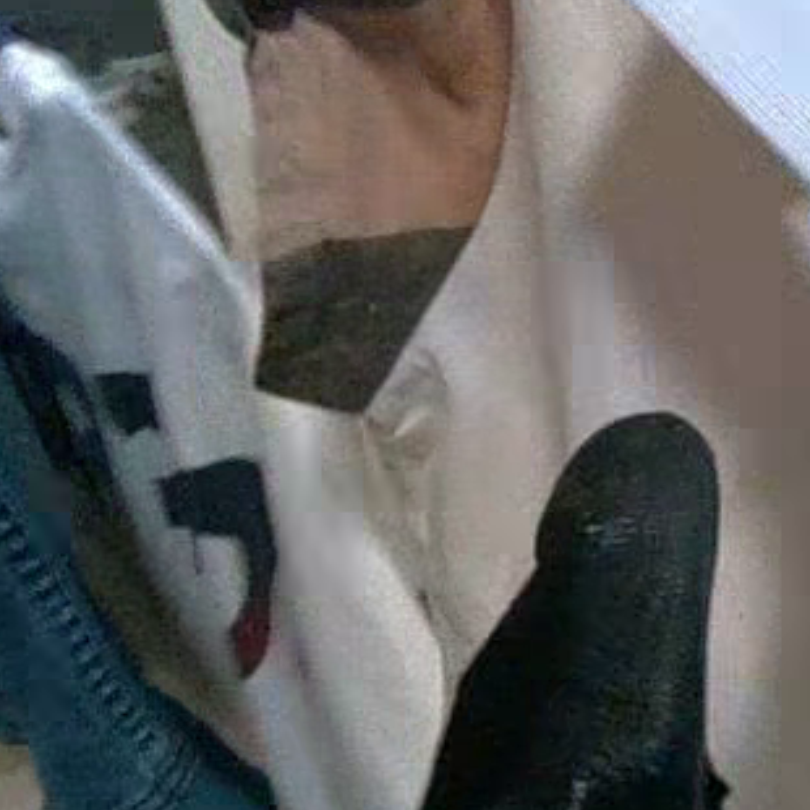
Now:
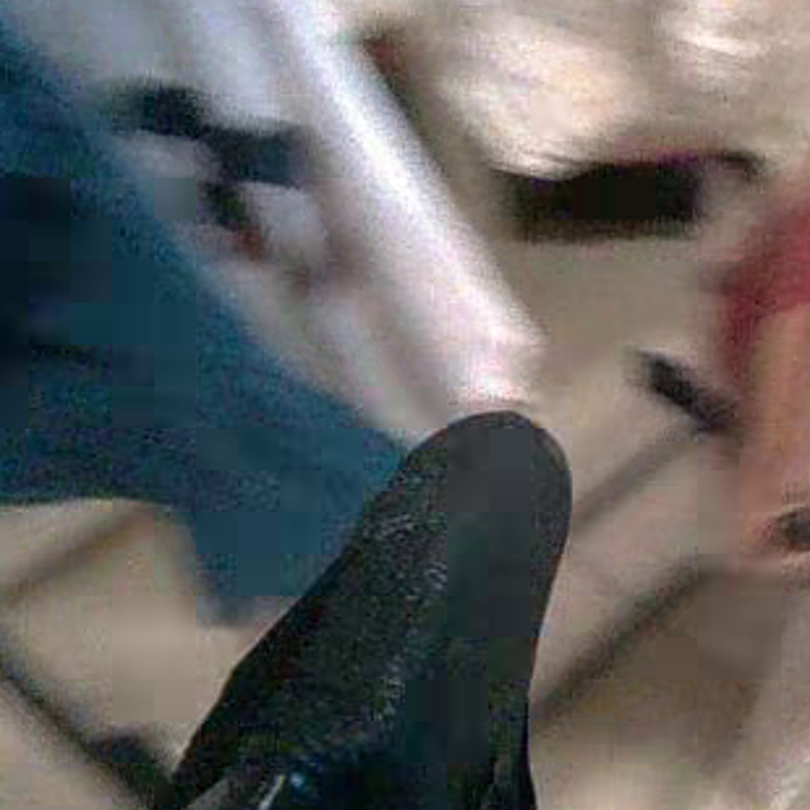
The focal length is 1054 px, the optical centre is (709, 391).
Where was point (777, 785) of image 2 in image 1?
out of view
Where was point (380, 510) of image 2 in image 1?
on the gripper
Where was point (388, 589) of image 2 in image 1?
on the gripper
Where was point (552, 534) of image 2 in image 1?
on the gripper
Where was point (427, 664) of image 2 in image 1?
on the gripper
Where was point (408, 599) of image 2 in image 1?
on the gripper
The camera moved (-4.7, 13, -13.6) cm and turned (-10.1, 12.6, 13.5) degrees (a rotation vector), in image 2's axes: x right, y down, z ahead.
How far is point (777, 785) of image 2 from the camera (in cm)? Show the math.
In image 1: out of view, so can't triangulate
Estimated depth ≈ 93.1 cm
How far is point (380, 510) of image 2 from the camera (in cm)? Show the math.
In image 1: it moves with the camera, so can't triangulate
Estimated depth ≈ 7.7 cm
